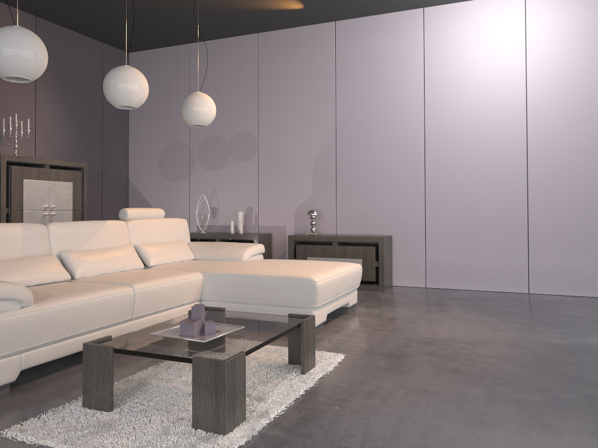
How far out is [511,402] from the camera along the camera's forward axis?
2.25 meters

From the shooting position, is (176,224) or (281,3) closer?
(176,224)

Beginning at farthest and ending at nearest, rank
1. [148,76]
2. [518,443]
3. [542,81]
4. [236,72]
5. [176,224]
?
[148,76], [236,72], [542,81], [176,224], [518,443]

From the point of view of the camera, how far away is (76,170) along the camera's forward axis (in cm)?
589

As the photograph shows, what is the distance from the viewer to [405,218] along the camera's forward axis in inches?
220

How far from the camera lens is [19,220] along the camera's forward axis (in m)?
5.08

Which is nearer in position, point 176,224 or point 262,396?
point 262,396

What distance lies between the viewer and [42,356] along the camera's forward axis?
2.50 meters

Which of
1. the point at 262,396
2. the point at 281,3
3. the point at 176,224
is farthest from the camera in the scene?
the point at 281,3

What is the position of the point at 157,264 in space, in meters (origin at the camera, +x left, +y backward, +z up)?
(1.10, -4.03, -0.52)

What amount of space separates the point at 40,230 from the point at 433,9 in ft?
14.4

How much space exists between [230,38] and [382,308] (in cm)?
393

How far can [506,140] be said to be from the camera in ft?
17.1

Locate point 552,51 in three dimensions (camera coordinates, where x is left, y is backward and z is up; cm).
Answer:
(-248, -505, 144)

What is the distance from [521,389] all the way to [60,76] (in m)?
5.78

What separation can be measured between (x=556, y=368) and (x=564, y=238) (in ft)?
8.55

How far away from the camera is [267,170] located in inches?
246

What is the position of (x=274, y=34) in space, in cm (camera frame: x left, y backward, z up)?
(30, -625, 199)

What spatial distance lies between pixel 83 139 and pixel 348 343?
4.62 m

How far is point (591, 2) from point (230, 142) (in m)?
4.12

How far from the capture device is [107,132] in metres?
6.74

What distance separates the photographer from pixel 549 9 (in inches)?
200

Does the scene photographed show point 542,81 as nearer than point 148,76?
Yes
